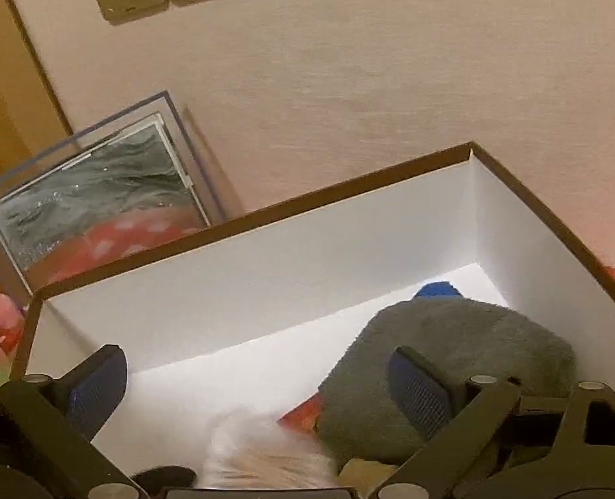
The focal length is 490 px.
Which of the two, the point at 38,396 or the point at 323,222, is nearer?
the point at 38,396

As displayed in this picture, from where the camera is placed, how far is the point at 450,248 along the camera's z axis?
36.9 centimetres

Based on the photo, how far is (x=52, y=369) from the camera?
12.69 inches

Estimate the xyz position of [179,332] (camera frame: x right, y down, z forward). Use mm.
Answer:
(-100, 66, 376)

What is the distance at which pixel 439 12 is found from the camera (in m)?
0.294

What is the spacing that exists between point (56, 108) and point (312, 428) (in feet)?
1.594

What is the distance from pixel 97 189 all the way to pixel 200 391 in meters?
0.207

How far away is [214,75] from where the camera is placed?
15.96 inches

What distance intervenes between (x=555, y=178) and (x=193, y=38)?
1.026 feet

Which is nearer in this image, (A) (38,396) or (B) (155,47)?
(A) (38,396)

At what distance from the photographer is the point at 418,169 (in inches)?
12.84

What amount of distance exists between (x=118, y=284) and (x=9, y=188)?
6.42 inches

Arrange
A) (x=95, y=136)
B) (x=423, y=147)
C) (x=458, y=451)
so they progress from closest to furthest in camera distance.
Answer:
(x=458, y=451)
(x=423, y=147)
(x=95, y=136)

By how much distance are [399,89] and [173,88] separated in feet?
0.700

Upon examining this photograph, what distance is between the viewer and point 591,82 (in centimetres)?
27.7

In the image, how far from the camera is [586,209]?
1.111ft

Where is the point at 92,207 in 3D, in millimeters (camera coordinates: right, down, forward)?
(-196, -38, 422)

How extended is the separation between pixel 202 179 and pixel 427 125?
235 millimetres

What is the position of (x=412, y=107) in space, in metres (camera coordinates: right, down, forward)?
(0.079, -0.104, 0.352)

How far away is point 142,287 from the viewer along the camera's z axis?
1.139 feet

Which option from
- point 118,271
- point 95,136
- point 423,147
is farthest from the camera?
point 95,136

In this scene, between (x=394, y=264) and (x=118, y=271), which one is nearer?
(x=118, y=271)

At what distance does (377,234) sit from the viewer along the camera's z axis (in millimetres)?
360
